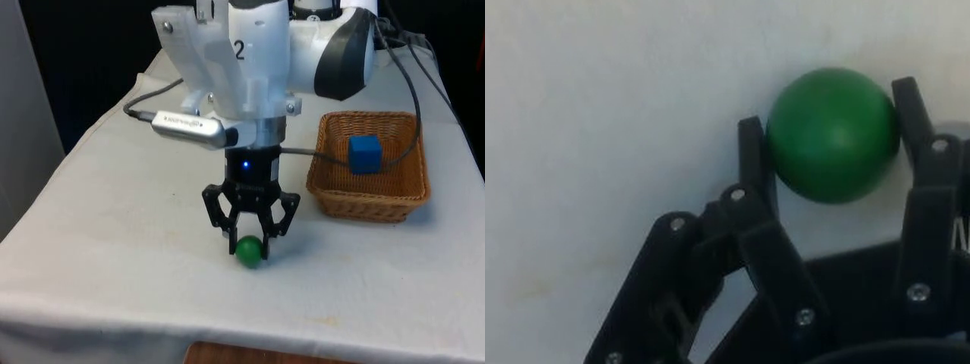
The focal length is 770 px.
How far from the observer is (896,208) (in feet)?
0.94

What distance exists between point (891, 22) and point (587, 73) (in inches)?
4.17

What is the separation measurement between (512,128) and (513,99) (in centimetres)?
1.1

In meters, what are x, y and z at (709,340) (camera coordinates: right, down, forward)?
(-0.008, 0.066, 0.320)

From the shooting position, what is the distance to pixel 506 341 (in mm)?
329

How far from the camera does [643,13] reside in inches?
10.54

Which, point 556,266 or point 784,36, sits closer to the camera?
point 784,36

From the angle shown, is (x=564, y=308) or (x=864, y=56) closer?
(x=864, y=56)

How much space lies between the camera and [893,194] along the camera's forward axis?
0.937ft

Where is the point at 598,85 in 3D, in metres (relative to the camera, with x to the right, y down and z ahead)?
(-0.046, -0.034, 0.279)

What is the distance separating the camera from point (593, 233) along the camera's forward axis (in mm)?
304

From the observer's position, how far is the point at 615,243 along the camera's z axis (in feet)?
1.00

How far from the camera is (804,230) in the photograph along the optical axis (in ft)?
0.97

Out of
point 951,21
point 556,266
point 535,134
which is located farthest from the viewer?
point 556,266

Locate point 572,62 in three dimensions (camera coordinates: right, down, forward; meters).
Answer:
(-0.054, -0.041, 0.277)

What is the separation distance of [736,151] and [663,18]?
0.05 meters

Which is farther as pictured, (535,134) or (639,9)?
(535,134)

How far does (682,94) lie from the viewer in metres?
0.28

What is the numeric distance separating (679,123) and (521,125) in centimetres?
5.8

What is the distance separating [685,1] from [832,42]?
0.05 metres

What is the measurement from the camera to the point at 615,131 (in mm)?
286

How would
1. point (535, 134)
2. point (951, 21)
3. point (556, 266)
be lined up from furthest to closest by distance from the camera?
point (556, 266)
point (535, 134)
point (951, 21)

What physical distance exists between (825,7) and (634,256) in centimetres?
12.0
